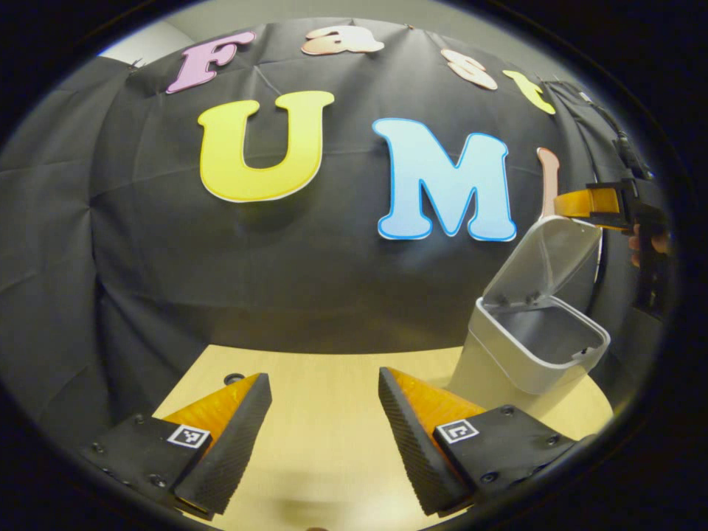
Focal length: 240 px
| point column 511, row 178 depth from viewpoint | 508 mm |
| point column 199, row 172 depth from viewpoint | 436 mm |
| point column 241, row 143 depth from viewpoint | 430 mm |
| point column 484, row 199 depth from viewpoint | 518 mm |
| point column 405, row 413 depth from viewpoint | 85 mm |
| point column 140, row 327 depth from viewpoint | 503 mm |
